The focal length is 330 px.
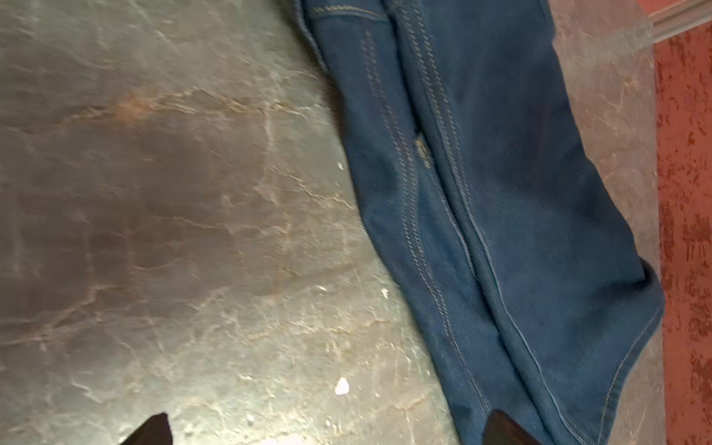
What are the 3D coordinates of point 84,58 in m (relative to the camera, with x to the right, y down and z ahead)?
(-0.111, -0.062, 0.129)

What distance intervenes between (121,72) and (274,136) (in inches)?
2.81

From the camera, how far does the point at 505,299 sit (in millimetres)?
254

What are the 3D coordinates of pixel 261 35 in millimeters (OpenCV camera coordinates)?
(-51, -92, 178)

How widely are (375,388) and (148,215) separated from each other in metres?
0.157

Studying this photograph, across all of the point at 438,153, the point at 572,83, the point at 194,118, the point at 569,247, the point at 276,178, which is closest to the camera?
the point at 194,118

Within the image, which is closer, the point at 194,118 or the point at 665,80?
the point at 194,118

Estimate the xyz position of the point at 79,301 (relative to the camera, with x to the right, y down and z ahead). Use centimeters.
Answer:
(-10.8, 2.9, 11.9)

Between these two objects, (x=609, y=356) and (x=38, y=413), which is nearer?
(x=38, y=413)

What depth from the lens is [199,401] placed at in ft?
0.467

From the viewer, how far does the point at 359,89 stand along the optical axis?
175mm

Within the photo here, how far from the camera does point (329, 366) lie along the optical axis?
185 mm

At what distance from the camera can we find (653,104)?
582mm

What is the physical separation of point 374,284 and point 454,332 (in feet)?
0.230

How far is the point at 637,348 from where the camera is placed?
1.123 ft

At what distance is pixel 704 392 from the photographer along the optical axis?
54.8 cm

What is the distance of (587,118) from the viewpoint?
1.400ft

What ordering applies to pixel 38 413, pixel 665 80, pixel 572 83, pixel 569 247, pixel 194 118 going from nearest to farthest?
pixel 38 413 < pixel 194 118 < pixel 569 247 < pixel 572 83 < pixel 665 80

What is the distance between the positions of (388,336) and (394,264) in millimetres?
43

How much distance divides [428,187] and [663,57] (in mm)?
706

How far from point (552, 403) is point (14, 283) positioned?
352 millimetres

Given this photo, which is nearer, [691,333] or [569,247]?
[569,247]

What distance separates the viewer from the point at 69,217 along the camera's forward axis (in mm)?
121
